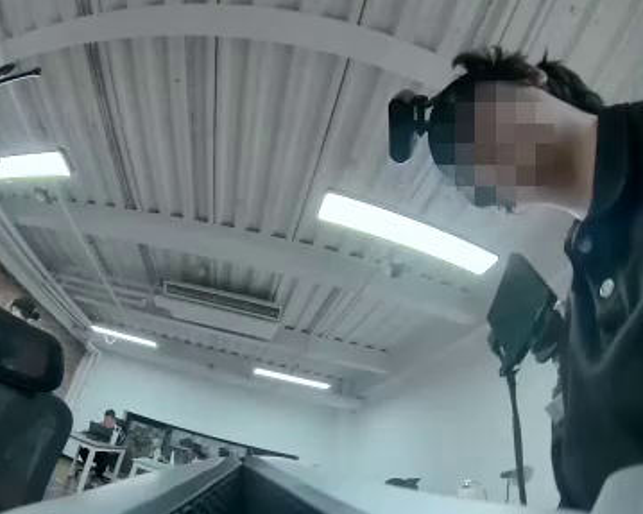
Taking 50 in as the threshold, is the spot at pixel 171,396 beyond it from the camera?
Yes
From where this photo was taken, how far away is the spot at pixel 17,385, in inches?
The z-distance from the camera to the spot at pixel 17,385 is 12 in.
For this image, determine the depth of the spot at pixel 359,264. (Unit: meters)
Along the camera's viewing axis, the spot at pixel 359,264 is 2.58 m out.
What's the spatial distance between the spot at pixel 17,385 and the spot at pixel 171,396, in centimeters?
Taking depth into account, the spot at pixel 17,385 and the spot at pixel 171,396 are 406 cm apart.
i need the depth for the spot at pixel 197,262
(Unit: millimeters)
From the viewpoint of this photo, the spot at pixel 197,262 is 2736 mm away.
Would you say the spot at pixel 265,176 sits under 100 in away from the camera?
Yes
